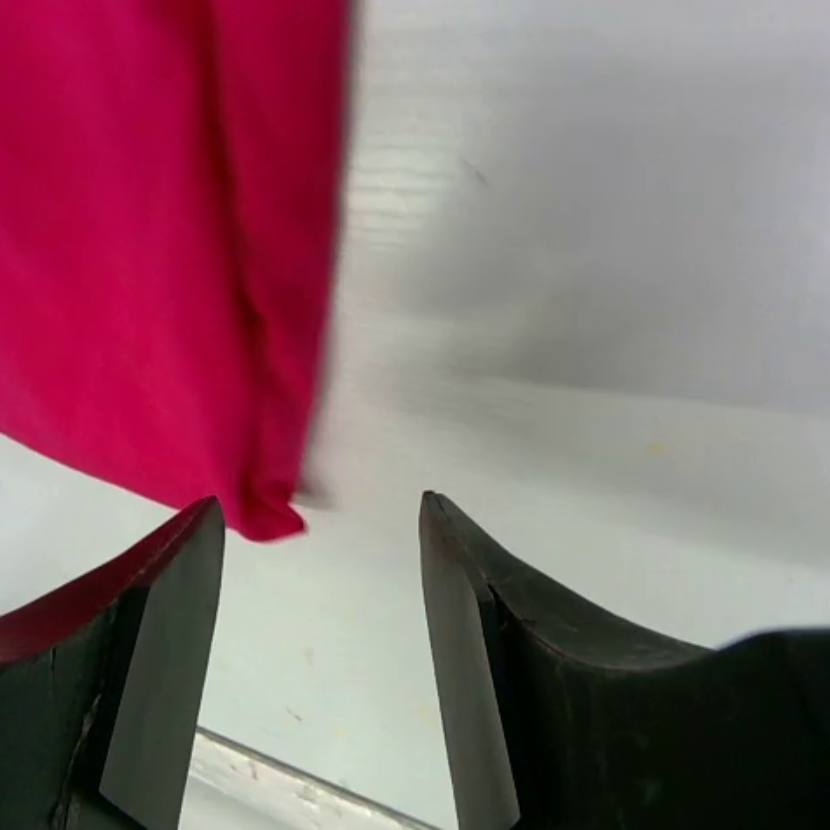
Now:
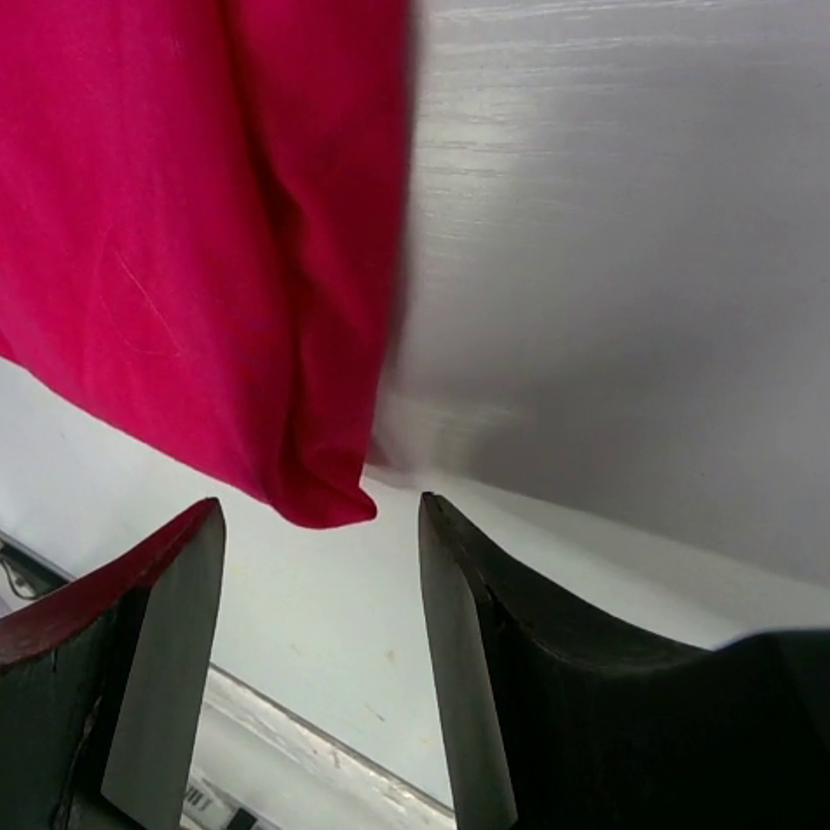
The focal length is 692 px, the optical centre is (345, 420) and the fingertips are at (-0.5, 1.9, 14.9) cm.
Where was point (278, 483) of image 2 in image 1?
[233, 507]
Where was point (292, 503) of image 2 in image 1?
[245, 520]
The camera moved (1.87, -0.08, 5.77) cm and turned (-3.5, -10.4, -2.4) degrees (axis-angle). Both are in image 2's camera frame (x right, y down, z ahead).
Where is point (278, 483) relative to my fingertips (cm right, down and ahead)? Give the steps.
Match in image 1: (233, 507)
Lens distortion: small
Corrected for the turn = (233, 507) rotated by (3.5, 10.4, 2.4) degrees = (357, 461)
Parallax in x = 357 − 278 = 79 px
Pixels from centre = 357 − 345 = 12 px
Depth = (focal length × move right − pixels from centre × move ahead) ÷ parallax = (692 × 1.87 − 12 × 5.77) ÷ 79 = (1294.04 − 69.24) ÷ 79 = 1224.8 ÷ 79 = 15.5 cm
Right of the camera = (x − centre x) × depth ÷ focal length = (278 − 345) × 15.5 ÷ 692 = -1.5 cm
Down from the camera = (y − centre y) × depth ÷ focal length = (483 − 420) × 15.5 ÷ 692 = 1.4 cm
From the fingertips = (right, down, depth) − fingertips = (-1.5, 1.4, 15.5) − (-0.5, 1.9, 14.9) = (-1.0, -0.5, 0.6) cm
Between the fingers? maybe
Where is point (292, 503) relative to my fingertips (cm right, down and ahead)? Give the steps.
Match in image 1: (245, 520)
Lens distortion: small
Corrected for the turn = (245, 520) rotated by (3.5, 10.4, 2.4) degrees = (368, 475)
Parallax in x = 368 − 292 = 76 px
Pixels from centre = 368 − 345 = 23 px
Depth = (focal length × move right − pixels from centre × move ahead) ÷ parallax = (692 × 1.87 − 23 × 5.77) ÷ 76 = (1294.04 − 132.71) ÷ 76 = 1161.33 ÷ 76 = 15.3 cm
Right of the camera = (x − centre x) × depth ÷ focal length = (292 − 345) × 15.3 ÷ 692 = -1.2 cm
Down from the camera = (y − centre y) × depth ÷ focal length = (503 − 420) × 15.3 ÷ 692 = 1.8 cm
From the fingertips = (right, down, depth) − fingertips = (-1.2, 1.8, 15.3) − (-0.5, 1.9, 14.9) = (-0.7, -0.1, 0.4) cm
Between the fingers? yes
